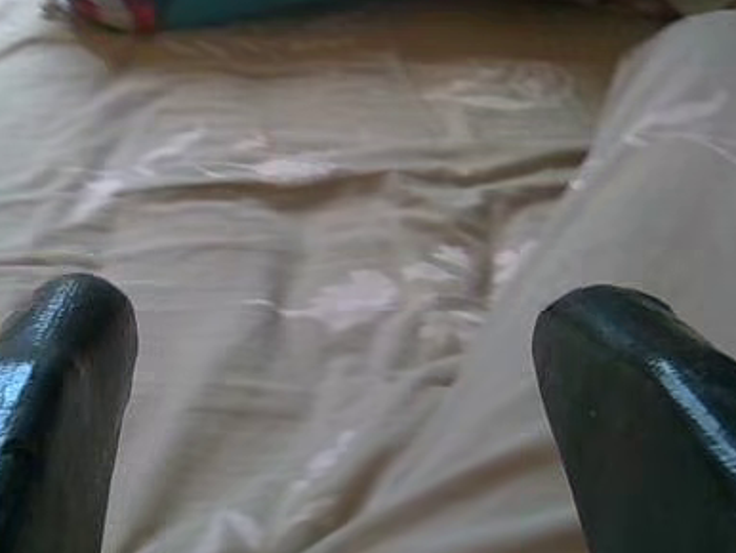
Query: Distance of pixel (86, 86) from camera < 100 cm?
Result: Yes.
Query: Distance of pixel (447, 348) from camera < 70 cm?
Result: Yes.
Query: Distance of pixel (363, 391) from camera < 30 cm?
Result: No.
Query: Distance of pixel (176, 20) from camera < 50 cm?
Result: No.
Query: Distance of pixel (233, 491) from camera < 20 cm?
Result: No.
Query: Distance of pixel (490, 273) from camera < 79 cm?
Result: Yes.
